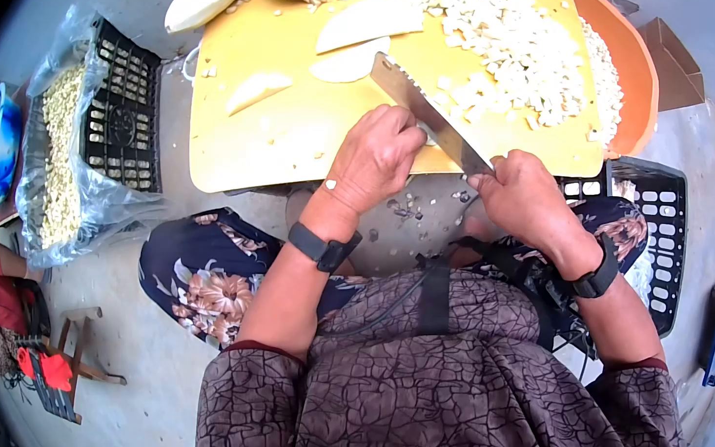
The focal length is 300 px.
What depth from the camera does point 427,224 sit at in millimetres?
664

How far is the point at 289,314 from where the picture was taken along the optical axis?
0.28 metres

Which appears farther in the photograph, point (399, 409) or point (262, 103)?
point (262, 103)

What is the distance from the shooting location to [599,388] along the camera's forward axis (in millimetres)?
184

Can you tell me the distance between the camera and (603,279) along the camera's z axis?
0.589 feet

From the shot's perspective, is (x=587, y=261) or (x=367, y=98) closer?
(x=587, y=261)

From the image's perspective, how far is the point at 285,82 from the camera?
1.097ft

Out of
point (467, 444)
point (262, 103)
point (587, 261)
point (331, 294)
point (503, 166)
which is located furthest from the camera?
point (331, 294)

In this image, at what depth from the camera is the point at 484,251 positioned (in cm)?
43.7

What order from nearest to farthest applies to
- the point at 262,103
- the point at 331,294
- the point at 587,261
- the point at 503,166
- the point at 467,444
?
the point at 467,444
the point at 587,261
the point at 503,166
the point at 262,103
the point at 331,294

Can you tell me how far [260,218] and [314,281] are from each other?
1.318ft

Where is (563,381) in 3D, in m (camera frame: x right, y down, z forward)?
(0.183, 0.143, 0.197)

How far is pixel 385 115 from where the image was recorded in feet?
0.96

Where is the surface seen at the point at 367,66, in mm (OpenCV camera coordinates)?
(5, -193, 334)

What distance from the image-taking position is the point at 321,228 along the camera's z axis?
30.3 cm

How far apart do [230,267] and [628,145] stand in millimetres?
979

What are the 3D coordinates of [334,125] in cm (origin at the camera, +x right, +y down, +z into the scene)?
(-3.1, -11.7, 34.4)

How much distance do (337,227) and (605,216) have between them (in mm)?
378

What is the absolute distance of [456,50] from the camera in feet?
1.11

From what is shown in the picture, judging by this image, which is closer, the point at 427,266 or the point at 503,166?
the point at 503,166

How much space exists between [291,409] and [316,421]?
0.04 m

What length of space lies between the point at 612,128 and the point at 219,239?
860 millimetres

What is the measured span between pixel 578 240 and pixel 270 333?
11.53 inches
